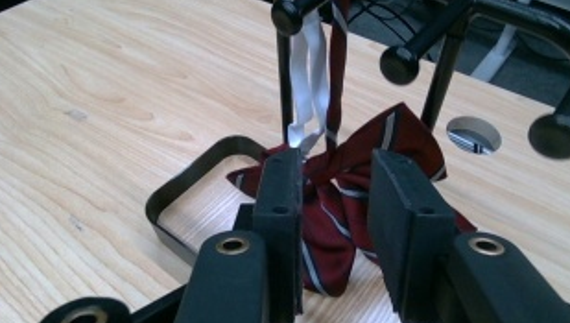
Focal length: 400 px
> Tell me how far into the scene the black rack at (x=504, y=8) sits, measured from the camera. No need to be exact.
~14 centimeters
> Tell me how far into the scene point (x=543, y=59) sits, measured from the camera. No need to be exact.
~150 centimeters
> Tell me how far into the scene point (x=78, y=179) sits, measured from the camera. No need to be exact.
~33 centimeters
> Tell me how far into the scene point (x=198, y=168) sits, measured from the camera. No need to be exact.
~31 centimeters
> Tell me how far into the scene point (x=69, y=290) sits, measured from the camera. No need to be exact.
~27 centimeters
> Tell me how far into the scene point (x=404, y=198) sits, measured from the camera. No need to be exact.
~8 centimeters
